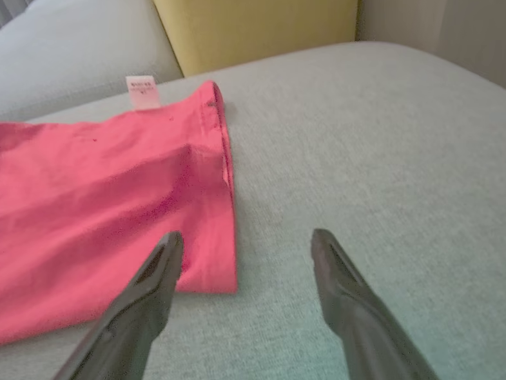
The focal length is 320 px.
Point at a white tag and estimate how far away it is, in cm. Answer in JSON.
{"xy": [142, 88], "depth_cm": 29.0}
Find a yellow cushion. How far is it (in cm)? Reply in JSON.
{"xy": [249, 8], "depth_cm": 47.4}
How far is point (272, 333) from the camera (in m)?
0.15
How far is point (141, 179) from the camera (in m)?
0.19
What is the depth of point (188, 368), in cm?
14.7
